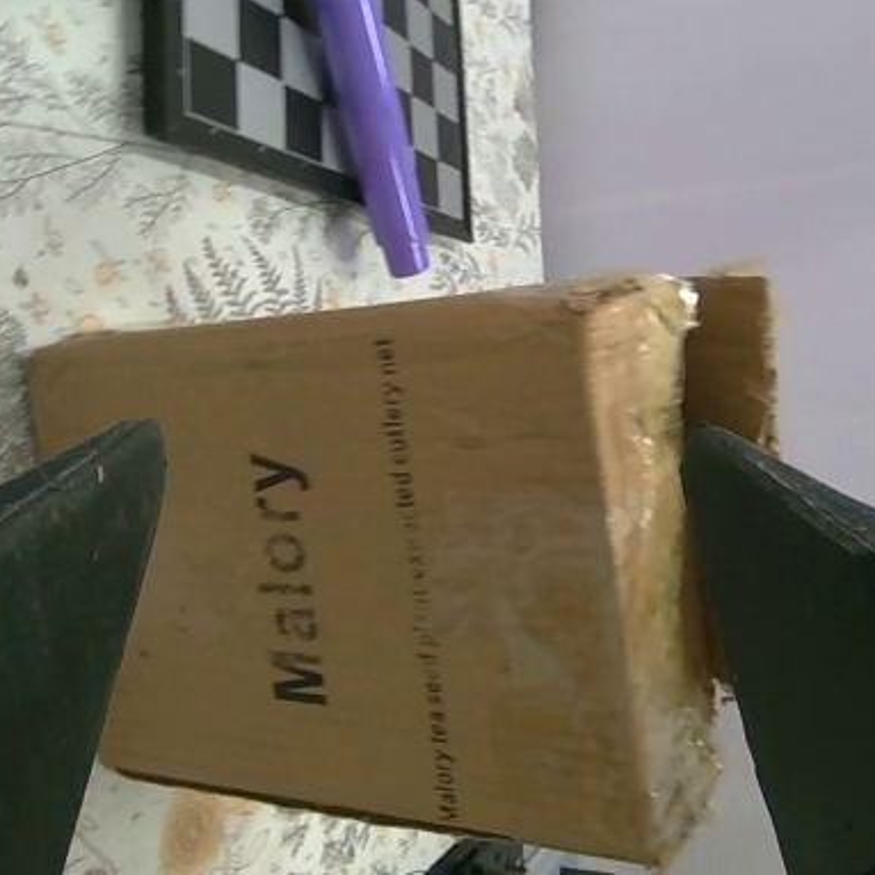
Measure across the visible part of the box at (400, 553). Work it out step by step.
Actual size ≈ 15.2 cm
Edges: (400, 304), (400, 823)
Apparent size = 823 − 304 = 519 px
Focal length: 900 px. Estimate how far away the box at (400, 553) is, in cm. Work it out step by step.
Distance = focal length × actual size / apparent size = 900 × 15.2 / 519 = 26.4 cm
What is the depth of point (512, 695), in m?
0.243
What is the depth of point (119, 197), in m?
0.378
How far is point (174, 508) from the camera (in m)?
0.289
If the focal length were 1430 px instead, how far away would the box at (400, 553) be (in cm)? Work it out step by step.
Distance = focal length × actual size / apparent size = 1430 × 15.2 / 519 = 41.9 cm
